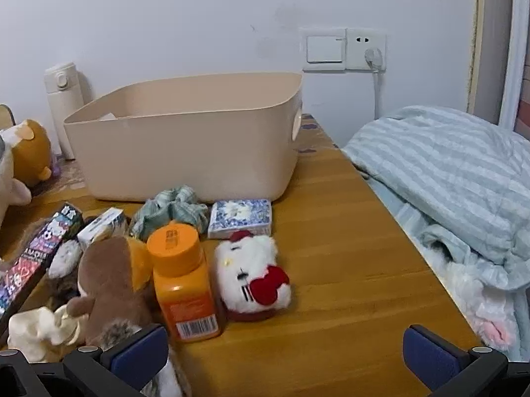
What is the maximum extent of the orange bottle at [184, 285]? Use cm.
9 cm
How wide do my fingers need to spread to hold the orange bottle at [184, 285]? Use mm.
40 mm
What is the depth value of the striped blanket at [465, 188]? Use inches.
17 in
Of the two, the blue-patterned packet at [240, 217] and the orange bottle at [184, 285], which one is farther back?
The blue-patterned packet
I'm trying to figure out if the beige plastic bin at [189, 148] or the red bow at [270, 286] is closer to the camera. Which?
The red bow
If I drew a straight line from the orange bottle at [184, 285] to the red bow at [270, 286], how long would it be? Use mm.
62 mm
